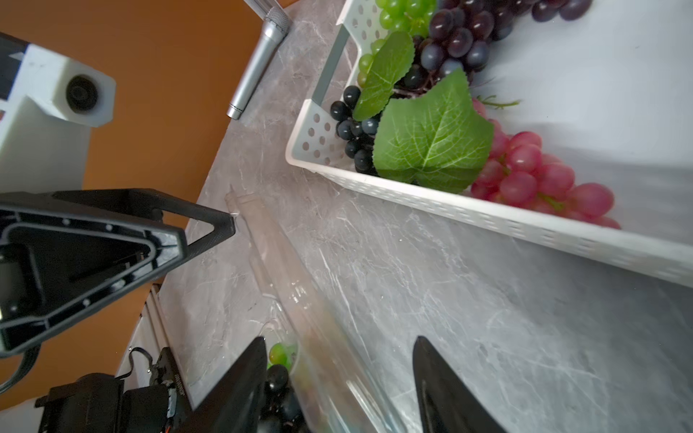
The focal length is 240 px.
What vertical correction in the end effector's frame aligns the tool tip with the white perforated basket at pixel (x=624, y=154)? up: 5 cm
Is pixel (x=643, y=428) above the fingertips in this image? no
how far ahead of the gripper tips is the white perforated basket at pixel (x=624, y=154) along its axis 9 cm
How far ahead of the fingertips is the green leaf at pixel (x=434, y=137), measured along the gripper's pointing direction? 10 cm
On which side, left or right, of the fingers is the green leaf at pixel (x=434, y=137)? right
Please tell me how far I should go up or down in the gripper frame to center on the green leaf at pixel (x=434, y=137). up: 6 cm
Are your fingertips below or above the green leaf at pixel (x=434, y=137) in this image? below
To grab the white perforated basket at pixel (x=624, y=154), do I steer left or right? right
